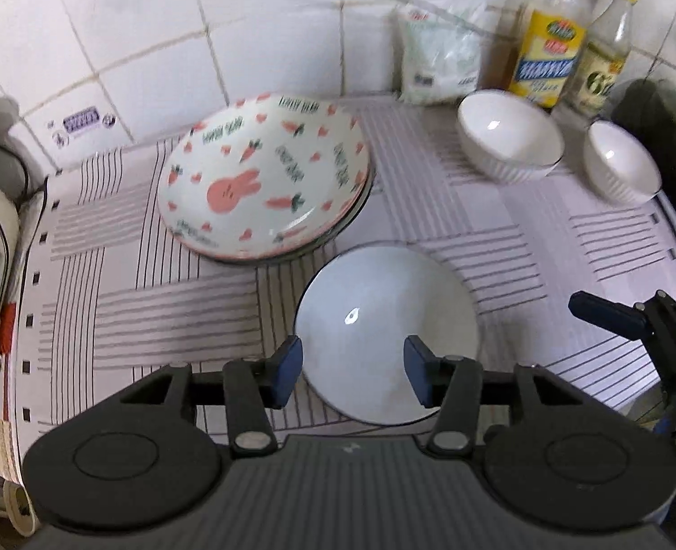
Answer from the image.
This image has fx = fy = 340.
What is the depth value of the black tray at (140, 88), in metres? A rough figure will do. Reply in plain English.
I can't answer that: there isn't a black tray in the photo.
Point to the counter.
(120, 311)
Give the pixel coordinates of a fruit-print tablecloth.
I'd need a view that shows the fruit-print tablecloth, and this one doesn't.
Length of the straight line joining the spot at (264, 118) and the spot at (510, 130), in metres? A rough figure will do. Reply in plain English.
approx 0.27 m
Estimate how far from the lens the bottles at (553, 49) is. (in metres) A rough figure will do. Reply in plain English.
Depth: 0.26 m.
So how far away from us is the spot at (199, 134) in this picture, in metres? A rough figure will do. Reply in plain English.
It's roughly 0.31 m from the lens.
